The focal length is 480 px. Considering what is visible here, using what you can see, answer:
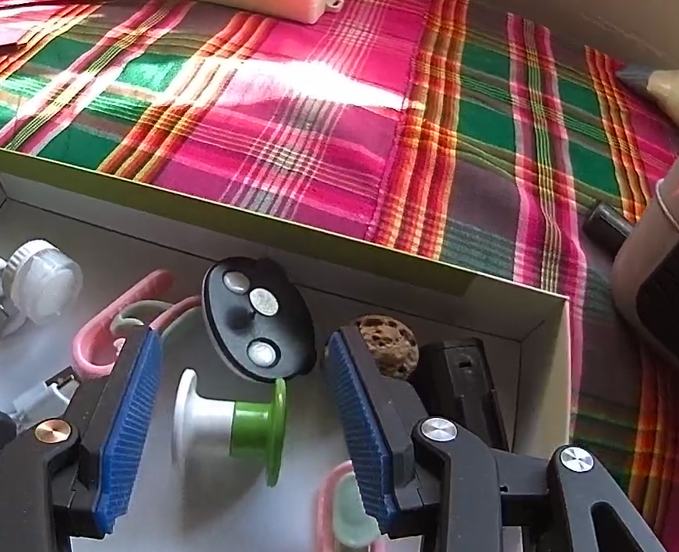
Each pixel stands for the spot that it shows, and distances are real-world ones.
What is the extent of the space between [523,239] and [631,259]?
0.05 metres

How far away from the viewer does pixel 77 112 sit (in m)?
0.21

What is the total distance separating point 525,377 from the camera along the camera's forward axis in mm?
170

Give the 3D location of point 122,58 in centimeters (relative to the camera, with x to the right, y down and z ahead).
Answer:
(-12.7, -13.1, 24.6)

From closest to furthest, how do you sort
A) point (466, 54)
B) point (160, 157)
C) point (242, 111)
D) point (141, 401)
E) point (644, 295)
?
1. point (141, 401)
2. point (644, 295)
3. point (160, 157)
4. point (242, 111)
5. point (466, 54)

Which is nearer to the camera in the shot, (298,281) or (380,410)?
(380,410)

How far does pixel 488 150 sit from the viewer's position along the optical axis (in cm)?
24.8

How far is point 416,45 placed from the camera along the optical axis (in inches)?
11.67

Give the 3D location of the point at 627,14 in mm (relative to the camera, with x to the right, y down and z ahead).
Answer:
(297, -233, 355)

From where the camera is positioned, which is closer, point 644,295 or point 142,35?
point 644,295

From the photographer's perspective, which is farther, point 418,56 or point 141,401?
point 418,56

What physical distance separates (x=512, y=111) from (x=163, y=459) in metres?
0.27

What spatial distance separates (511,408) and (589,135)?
20.2 centimetres

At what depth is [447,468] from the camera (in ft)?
0.25

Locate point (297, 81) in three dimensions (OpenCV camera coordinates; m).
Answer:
(-0.021, -0.106, 0.248)

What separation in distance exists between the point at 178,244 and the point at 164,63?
0.450 feet

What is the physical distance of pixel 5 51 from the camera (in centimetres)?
23.7

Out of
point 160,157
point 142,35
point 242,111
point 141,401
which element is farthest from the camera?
point 142,35

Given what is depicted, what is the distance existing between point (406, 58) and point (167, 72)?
0.495 ft

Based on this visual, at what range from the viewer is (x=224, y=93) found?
23.7cm

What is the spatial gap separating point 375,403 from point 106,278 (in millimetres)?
126

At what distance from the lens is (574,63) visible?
32.8cm

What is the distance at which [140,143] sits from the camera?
0.21m
